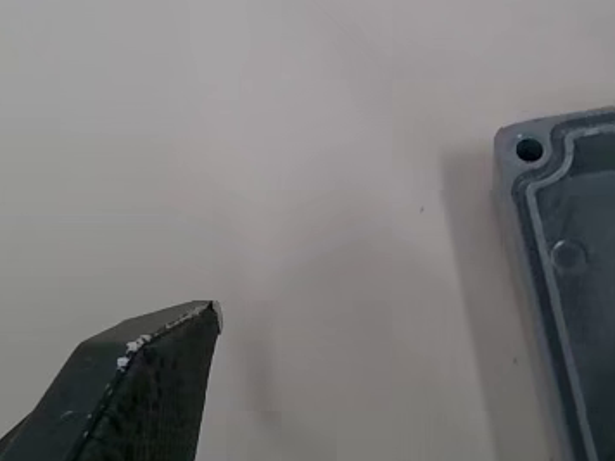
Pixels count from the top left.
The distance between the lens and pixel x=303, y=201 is 12.8 cm.
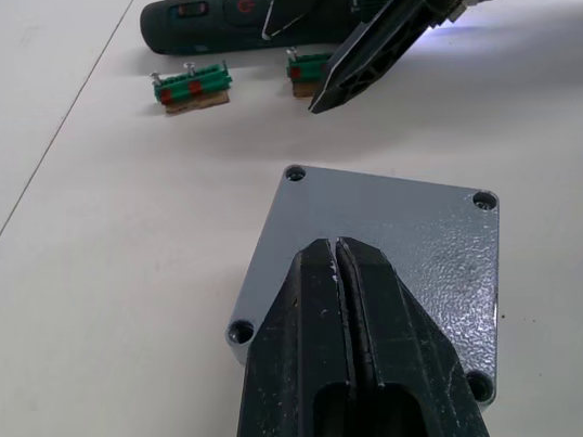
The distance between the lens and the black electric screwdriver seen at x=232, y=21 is 27.2 cm.
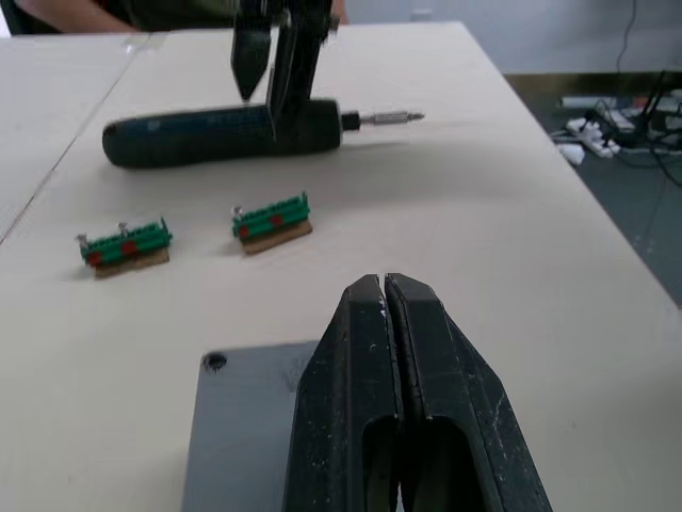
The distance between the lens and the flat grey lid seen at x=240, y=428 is 12.3 cm.
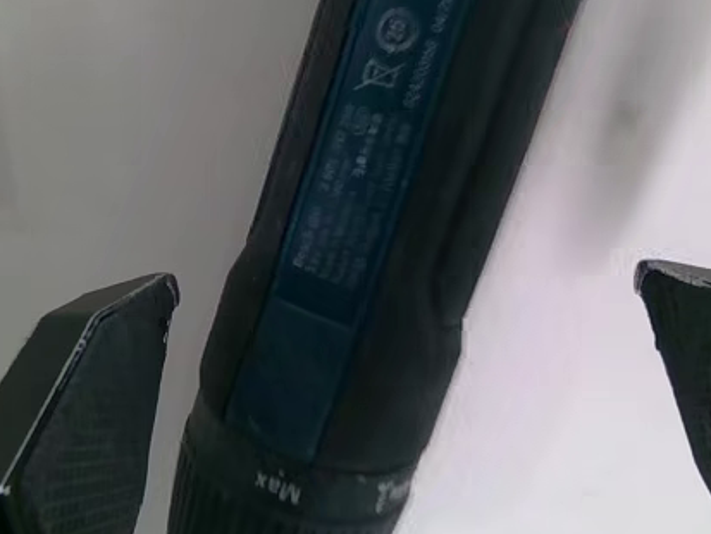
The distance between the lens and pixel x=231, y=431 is 9.6 cm.
